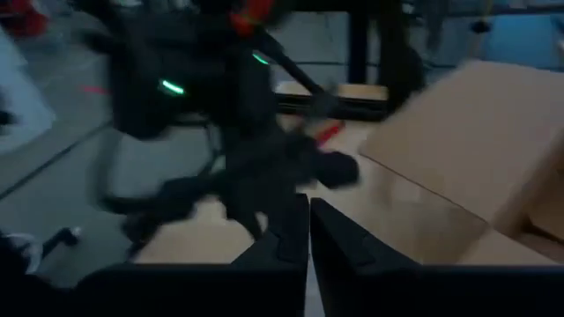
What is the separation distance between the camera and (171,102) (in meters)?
0.18

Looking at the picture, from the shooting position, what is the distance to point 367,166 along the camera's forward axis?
22.53 inches

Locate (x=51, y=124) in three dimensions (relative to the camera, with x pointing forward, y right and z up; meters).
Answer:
(2.434, -2.000, 0.303)

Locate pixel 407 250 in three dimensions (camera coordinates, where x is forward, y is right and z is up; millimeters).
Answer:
(423, 184, -135)

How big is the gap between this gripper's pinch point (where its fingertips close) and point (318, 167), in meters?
0.15

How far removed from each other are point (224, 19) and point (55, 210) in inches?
77.08

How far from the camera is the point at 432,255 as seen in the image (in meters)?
0.41

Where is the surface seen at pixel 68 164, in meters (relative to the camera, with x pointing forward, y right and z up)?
(1.982, -1.510, -0.031)

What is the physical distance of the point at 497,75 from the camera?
406 mm

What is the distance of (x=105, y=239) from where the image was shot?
142.6 centimetres

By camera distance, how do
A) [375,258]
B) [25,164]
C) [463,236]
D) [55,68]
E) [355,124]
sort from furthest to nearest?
1. [55,68]
2. [25,164]
3. [355,124]
4. [463,236]
5. [375,258]

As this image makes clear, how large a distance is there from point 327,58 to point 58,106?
257.8 cm

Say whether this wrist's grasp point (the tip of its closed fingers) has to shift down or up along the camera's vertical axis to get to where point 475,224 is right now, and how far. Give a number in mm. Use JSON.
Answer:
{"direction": "down", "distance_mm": 82}

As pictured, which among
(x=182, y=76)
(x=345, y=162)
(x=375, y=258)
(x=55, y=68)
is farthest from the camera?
(x=55, y=68)

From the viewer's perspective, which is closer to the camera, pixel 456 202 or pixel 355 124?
pixel 456 202

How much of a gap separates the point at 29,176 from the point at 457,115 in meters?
2.52

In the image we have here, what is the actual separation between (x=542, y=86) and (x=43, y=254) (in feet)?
6.04

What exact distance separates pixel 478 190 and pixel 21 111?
3005 millimetres

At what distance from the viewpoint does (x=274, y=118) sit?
0.25 m

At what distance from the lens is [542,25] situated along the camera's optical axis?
7.723ft

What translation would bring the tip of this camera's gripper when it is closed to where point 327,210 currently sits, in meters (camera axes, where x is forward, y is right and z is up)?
(-0.018, 0.003, 0.002)

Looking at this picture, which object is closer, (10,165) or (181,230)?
(181,230)

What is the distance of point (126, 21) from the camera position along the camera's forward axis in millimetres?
175

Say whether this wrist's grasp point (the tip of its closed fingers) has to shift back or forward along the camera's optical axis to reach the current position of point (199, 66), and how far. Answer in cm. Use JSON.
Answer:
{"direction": "forward", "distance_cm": 8.0}

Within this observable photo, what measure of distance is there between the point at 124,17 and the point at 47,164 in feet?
8.00

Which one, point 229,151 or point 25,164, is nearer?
point 229,151

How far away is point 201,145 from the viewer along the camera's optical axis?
6.432 ft
